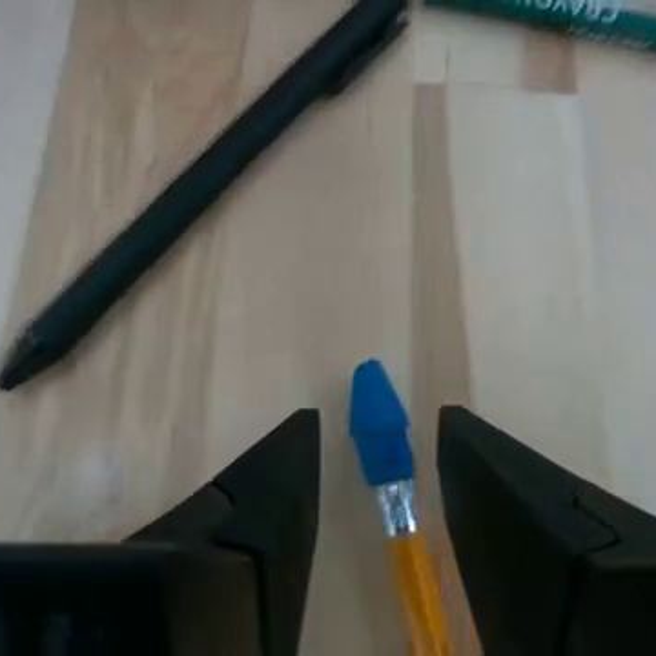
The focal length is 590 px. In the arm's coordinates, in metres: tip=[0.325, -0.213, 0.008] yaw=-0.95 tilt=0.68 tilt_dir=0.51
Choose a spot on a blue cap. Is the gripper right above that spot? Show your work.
Blue cap: at (374, 418)
Spot straight below the gripper: (377, 441)
Error right in the picture: about -0.001 m
Error up in the picture: about 0.004 m
Picture right, in the arm's axes = (cos(yaw), sin(yaw)) = (cos(-0.95), sin(-0.95)) = (0.582, -0.813)
Picture up, in the arm's axes = (-sin(yaw), cos(yaw)) = (0.813, 0.582)
Move = error right * picture right + error up * picture up = -0.001 * (0.582, -0.813) + 0.004 * (0.813, 0.582) = (0.003, 0.003) m
Target = tip + move = (0.325, -0.213) + (0.003, 0.003) = (0.328, -0.210) m
Length of the move = sqrt(0.003^2 + 0.003^2) = 0.004 m
Lined up (within 0.02 m)? 0.004 < 0.02, so yes
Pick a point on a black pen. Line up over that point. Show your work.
Black pen: at (197, 183)
Spot straight below the gripper: (377, 441)
Error right in the picture: about -0.040 m
Error up in the picture: about 0.059 m
Picture right, in the arm's axes = (cos(yaw), sin(yaw)) = (cos(-0.95), sin(-0.95)) = (0.582, -0.813)
Picture up, in the arm's axes = (-sin(yaw), cos(yaw)) = (0.813, 0.582)
Move = error right * picture right + error up * picture up = -0.040 * (0.582, -0.813) + 0.059 * (0.813, 0.582) = (0.025, 0.067) m
Target = tip + move = (0.325, -0.213) + (0.025, 0.067) = (0.350, -0.146) m
Length of the move = sqrt(0.025^2 + 0.067^2) = 0.072 m
Lined up before moving (within 0.02 m)? 0.072 >= 0.02, so no
